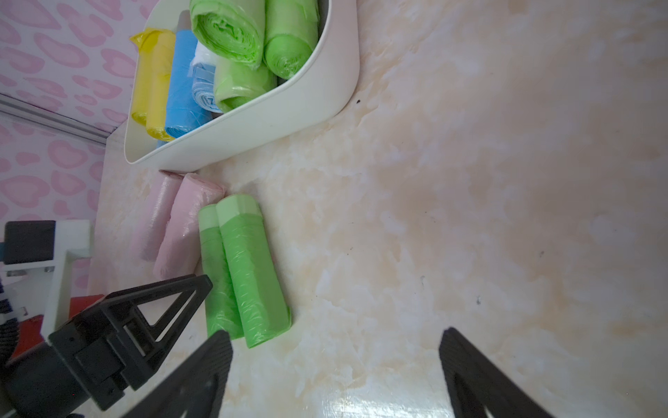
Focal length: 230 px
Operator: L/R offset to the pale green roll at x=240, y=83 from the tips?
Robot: 8.3 cm left.
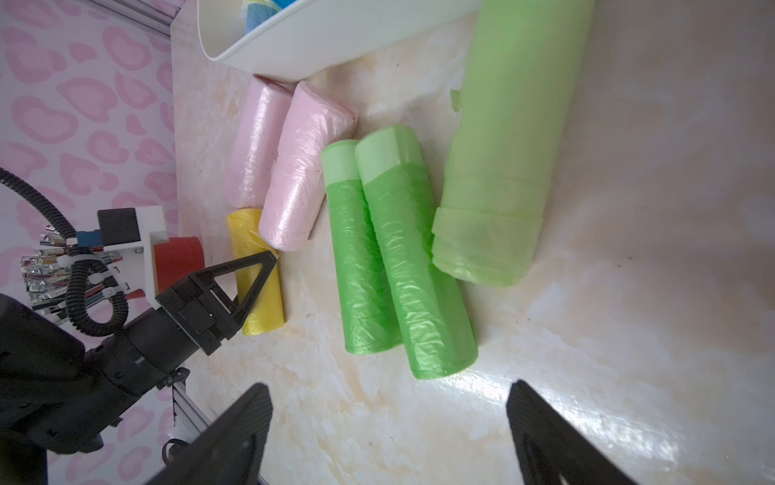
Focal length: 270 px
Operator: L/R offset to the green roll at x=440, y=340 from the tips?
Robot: 3.1 cm right.
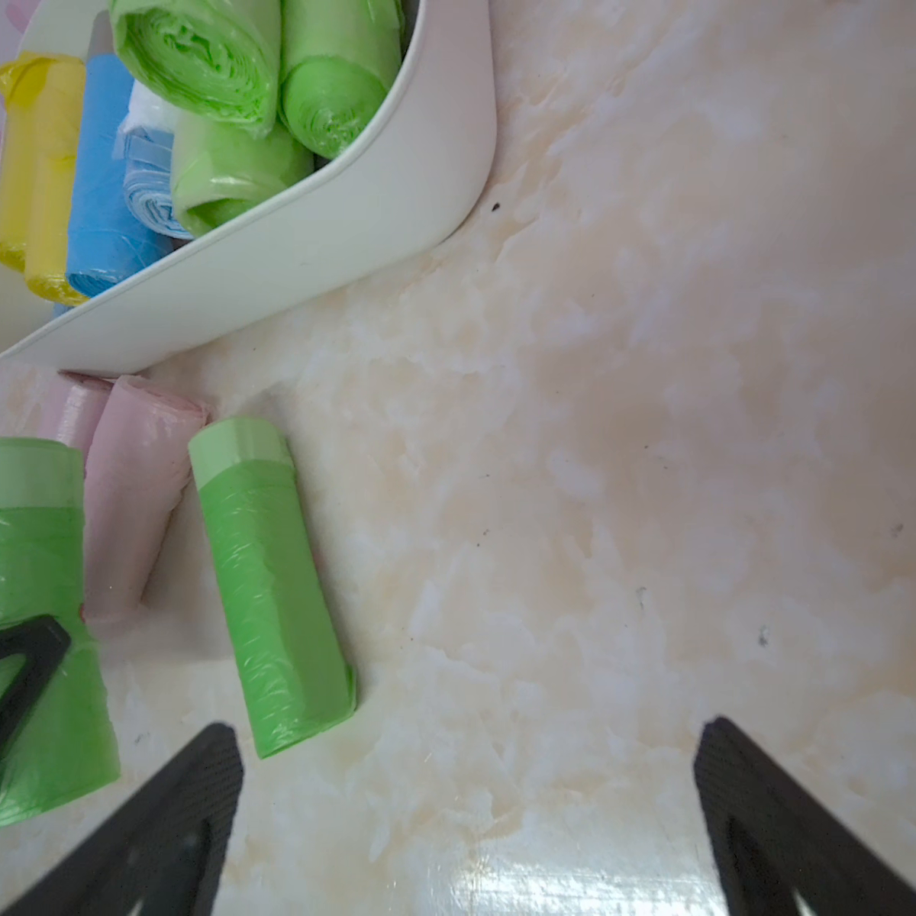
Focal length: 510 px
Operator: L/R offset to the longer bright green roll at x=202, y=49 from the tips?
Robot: 9.3 cm left.
